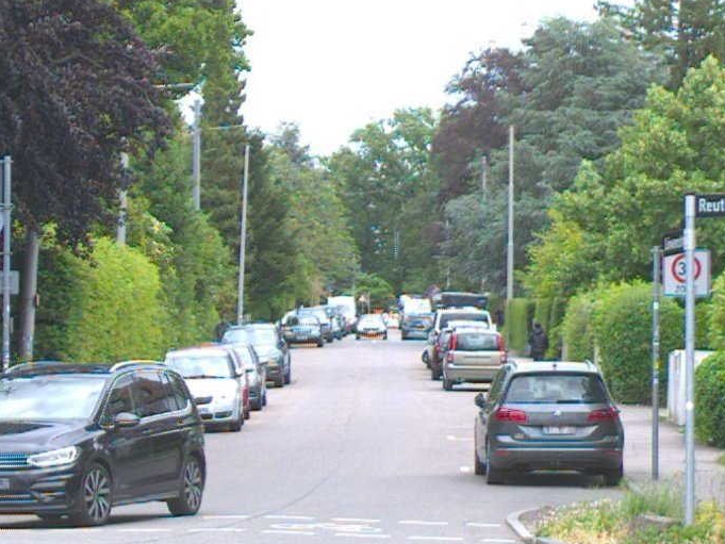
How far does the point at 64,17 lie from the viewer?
5706cm

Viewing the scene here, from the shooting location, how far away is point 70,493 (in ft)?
117

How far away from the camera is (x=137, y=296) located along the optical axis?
66.9 meters

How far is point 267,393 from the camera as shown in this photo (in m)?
66.6

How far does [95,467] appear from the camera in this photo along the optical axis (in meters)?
35.5
